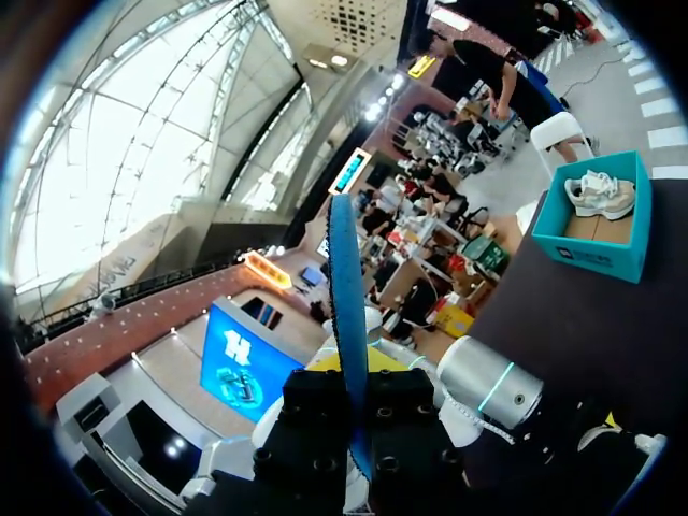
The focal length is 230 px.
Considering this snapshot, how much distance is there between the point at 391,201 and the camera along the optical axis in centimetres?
372.7

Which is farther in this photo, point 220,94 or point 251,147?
point 251,147

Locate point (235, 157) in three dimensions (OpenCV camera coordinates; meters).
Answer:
(-2.695, -2.339, 4.026)

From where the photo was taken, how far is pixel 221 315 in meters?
1.057

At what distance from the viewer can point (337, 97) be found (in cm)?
467.8

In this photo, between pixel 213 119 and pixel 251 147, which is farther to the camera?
pixel 251 147

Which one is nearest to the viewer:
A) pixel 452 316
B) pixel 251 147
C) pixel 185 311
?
pixel 452 316

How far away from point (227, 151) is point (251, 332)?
4349 millimetres

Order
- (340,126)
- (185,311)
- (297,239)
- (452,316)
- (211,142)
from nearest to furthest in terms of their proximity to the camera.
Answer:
(452,316), (185,311), (211,142), (340,126), (297,239)

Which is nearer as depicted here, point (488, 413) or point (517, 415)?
point (517, 415)

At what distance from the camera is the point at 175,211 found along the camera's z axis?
316.4 centimetres

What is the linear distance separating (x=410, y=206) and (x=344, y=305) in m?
3.742

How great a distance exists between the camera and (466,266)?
2114 mm

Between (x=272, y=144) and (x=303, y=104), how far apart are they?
53.10 inches

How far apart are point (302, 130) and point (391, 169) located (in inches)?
106.32

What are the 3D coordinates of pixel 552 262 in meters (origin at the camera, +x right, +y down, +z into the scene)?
(0.637, -0.005, 0.549)

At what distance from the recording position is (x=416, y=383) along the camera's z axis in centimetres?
7.5

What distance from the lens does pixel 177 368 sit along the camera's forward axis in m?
1.792

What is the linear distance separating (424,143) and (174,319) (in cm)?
579.2

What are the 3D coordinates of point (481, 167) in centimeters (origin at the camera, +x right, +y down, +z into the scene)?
(231.2, -184.9, 357.7)

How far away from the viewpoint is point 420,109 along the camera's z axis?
4791 millimetres

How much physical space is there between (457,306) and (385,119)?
573.7cm

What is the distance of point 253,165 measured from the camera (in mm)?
4596
